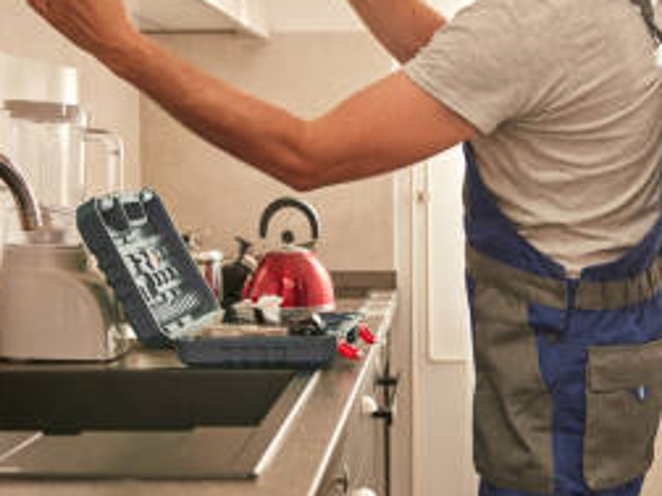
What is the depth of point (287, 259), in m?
2.646
